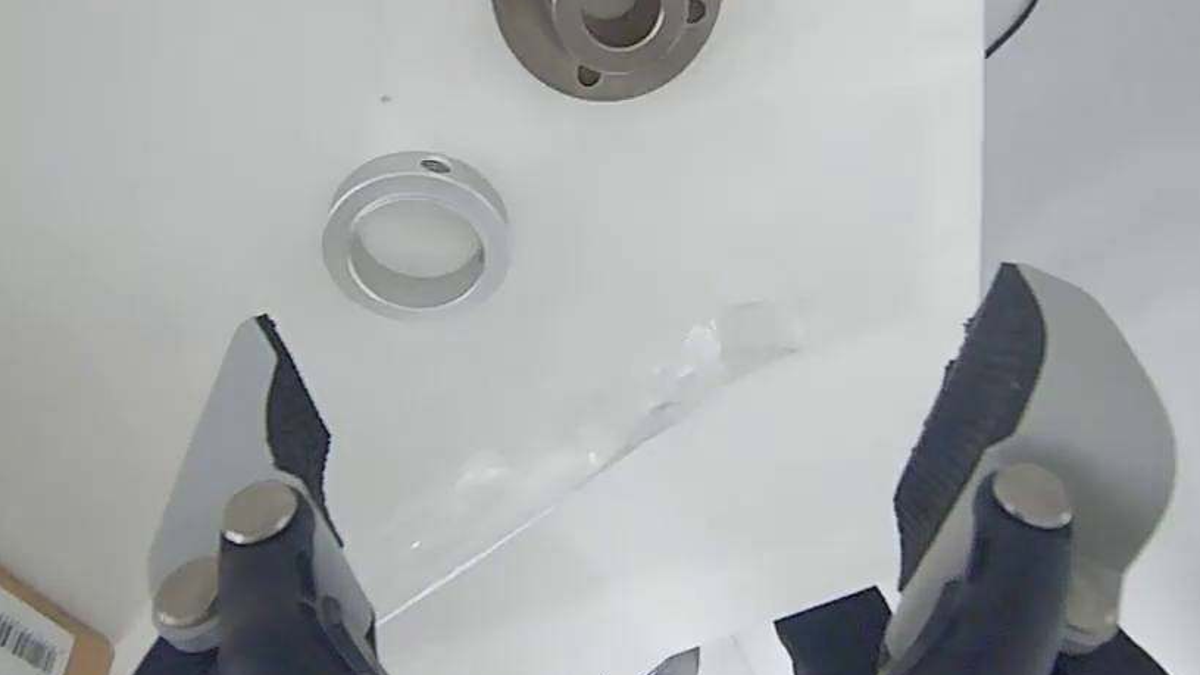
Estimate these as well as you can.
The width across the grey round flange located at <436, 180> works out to five centimetres.
